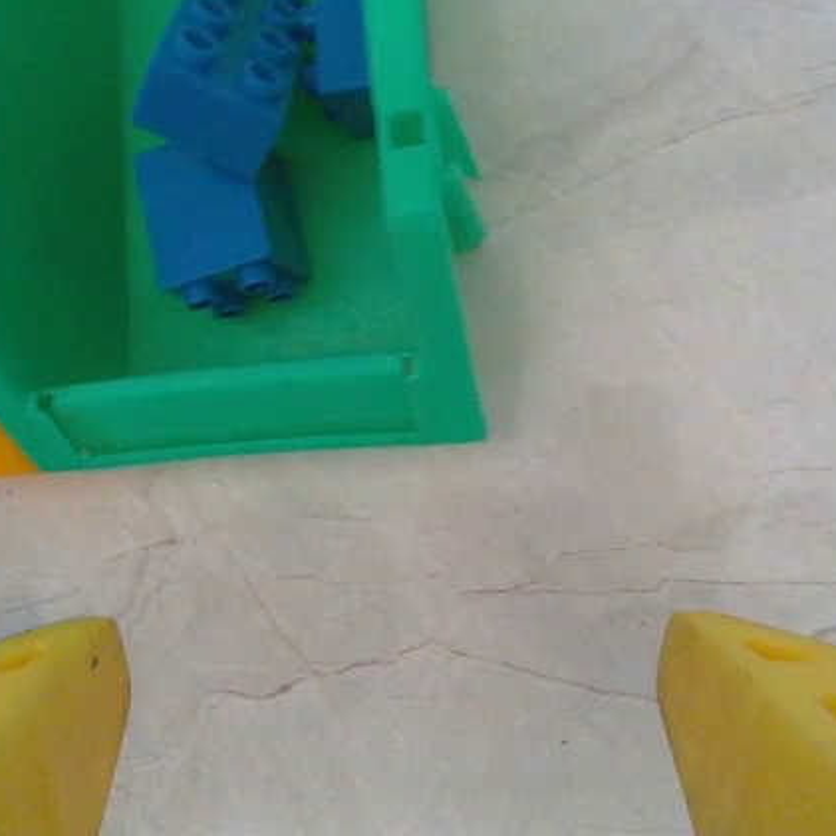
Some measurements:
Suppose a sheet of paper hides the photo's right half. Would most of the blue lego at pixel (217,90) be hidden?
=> no
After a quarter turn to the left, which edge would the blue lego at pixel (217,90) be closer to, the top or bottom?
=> bottom
